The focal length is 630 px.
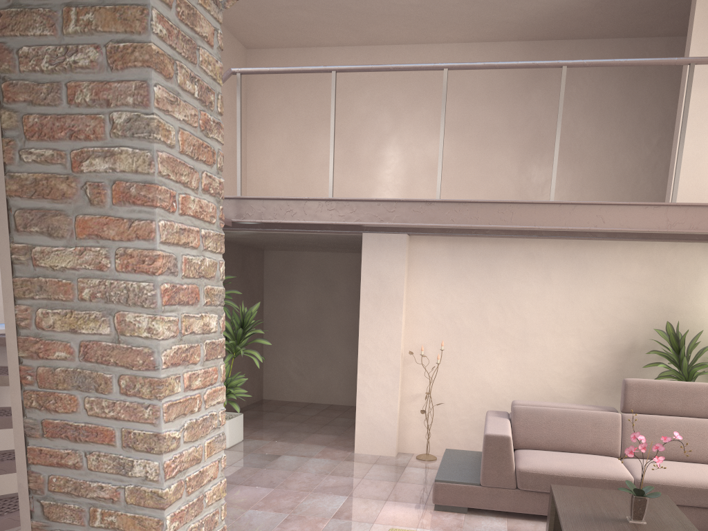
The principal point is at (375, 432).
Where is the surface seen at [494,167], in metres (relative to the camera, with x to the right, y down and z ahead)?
(1.35, -3.01, 7.12)

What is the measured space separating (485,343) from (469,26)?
3.48 metres

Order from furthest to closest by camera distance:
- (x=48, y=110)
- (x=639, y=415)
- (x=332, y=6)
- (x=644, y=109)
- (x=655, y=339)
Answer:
(x=644, y=109), (x=332, y=6), (x=655, y=339), (x=639, y=415), (x=48, y=110)

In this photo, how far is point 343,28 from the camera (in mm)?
6680

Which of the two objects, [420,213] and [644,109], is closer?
[420,213]

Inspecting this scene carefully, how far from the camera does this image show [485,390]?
19.1ft

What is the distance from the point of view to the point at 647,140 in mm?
6772

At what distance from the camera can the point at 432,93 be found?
709 cm

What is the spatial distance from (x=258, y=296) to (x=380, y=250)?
3205 millimetres

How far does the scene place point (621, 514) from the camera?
11.4ft

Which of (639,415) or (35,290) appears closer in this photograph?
(35,290)

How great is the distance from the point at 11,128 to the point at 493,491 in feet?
11.4

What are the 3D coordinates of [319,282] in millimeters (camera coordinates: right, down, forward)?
(-749, -2009, 8363)

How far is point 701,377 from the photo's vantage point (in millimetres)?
5454

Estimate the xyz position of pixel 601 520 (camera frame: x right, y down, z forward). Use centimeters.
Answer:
(121, 47, 335)

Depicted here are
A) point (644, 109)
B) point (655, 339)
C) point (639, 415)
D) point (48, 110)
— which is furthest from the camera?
point (644, 109)

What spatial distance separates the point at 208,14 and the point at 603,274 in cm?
446

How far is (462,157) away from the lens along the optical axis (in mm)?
7165

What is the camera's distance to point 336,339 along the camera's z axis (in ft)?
27.8

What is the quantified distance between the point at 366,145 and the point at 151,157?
6.43 metres

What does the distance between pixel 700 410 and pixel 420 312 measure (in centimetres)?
249

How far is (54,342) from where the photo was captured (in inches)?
65.2
